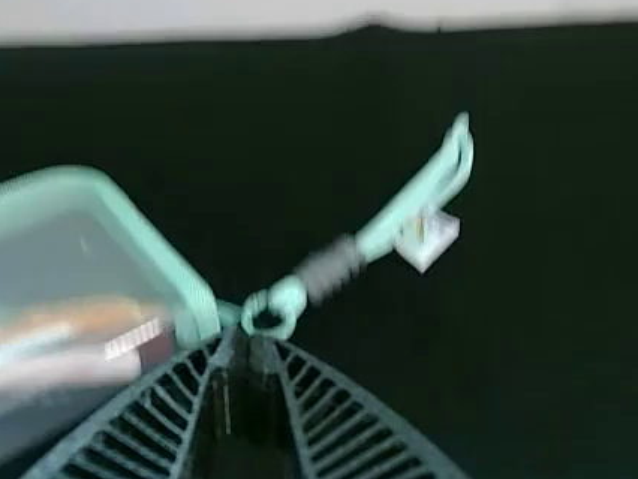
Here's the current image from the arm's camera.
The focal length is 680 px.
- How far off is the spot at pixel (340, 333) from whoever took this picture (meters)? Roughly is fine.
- 0.28 m
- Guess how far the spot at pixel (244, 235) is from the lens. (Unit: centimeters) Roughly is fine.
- 32 cm
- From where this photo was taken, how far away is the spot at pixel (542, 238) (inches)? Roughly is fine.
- 13 in
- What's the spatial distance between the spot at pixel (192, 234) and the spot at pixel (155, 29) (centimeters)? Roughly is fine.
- 21 cm
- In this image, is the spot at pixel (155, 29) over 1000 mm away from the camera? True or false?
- false
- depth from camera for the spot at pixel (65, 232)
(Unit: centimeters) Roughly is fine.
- 31 cm
